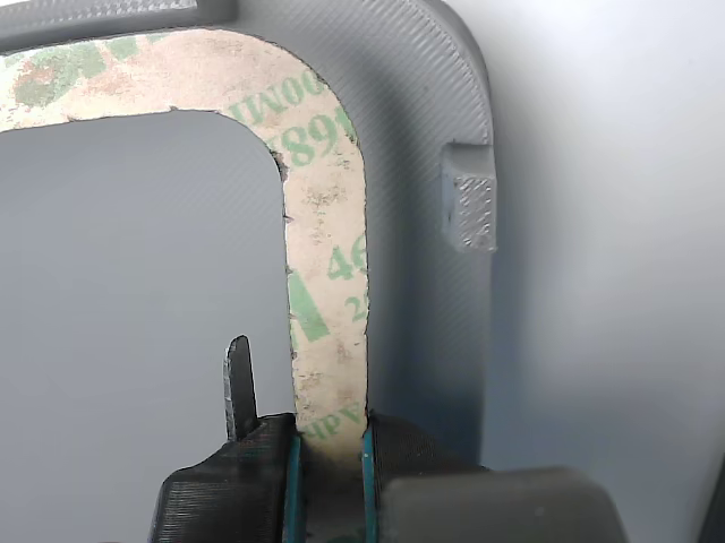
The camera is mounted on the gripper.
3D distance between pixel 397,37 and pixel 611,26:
6.8 centimetres
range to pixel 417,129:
13.2 centimetres
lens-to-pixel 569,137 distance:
17.7 centimetres
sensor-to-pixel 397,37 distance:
12.5 centimetres
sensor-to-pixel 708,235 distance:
18.3 centimetres
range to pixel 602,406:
20.6 centimetres
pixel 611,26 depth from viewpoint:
16.5 centimetres
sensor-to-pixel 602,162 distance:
17.9 centimetres
